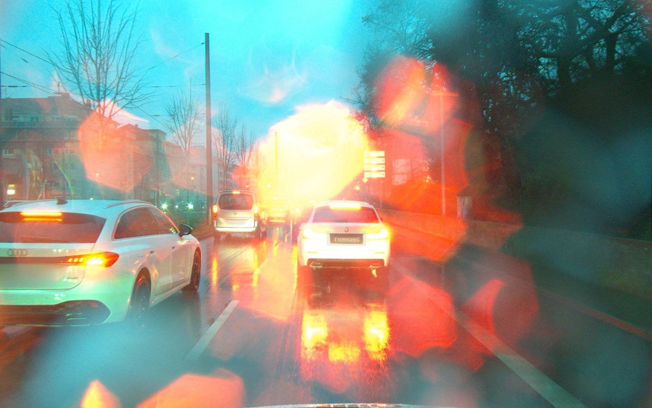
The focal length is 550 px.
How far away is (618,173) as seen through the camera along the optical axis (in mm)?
10660

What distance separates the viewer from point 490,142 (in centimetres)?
1746

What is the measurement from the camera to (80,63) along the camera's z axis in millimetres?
14827

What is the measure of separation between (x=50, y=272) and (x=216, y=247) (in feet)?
49.9

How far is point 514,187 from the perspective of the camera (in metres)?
17.4

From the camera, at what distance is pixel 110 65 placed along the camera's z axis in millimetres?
15533

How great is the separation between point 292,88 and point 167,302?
4023 cm

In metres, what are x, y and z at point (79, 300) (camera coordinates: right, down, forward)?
(-2.34, 0.88, 5.08)

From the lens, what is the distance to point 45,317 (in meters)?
5.00

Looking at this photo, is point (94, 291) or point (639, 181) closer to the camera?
point (94, 291)

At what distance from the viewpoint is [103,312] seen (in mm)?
5179

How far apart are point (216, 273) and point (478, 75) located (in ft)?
38.0

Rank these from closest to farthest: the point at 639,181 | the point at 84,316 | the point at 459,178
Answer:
1. the point at 84,316
2. the point at 639,181
3. the point at 459,178

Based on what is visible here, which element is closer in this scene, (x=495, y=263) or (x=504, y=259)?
(x=495, y=263)

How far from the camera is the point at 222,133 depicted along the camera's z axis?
35148 mm

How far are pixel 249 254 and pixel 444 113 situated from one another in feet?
35.9

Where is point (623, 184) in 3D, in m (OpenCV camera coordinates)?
(5.61, -0.30, 10.53)

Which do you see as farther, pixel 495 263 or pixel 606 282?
pixel 495 263

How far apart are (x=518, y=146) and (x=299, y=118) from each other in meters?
31.1

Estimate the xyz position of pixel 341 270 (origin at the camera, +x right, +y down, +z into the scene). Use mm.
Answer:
(177, 1206, 9970)

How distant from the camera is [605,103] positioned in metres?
9.89

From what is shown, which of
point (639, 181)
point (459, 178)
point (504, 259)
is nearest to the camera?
point (639, 181)

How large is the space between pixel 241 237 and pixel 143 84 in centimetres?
687
